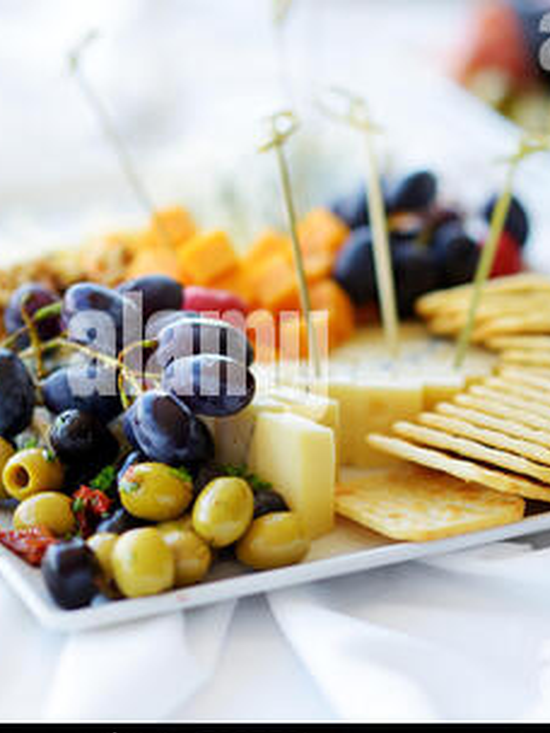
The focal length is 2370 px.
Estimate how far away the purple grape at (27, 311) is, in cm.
73.5
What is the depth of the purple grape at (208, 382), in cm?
66.4
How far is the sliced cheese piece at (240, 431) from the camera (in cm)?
69.5
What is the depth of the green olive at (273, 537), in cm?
66.0
